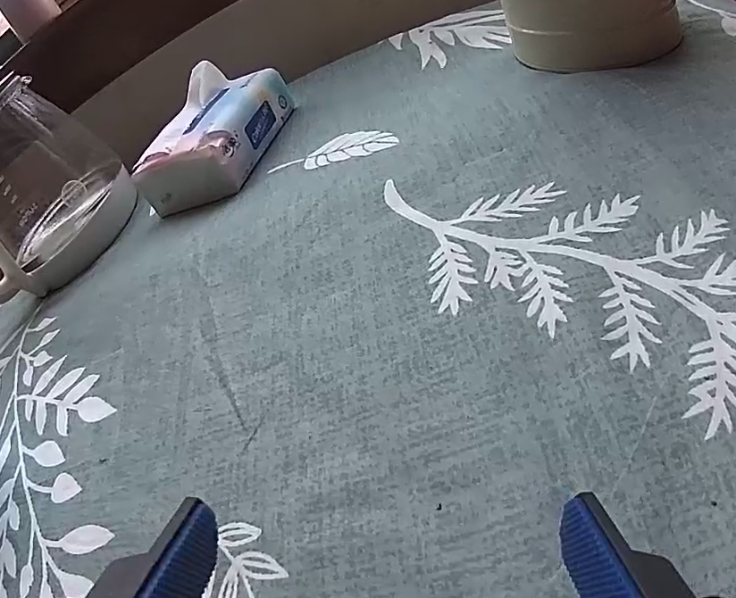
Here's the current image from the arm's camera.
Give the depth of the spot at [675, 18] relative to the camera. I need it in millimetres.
The depth is 292 mm.
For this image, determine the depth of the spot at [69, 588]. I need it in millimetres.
That's 195 mm.
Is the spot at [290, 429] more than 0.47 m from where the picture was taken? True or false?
False.
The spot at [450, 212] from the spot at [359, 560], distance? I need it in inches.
roughly 6.3 in
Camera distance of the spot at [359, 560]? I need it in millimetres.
Roughly 153 mm.
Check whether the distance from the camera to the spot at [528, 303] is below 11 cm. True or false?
False.
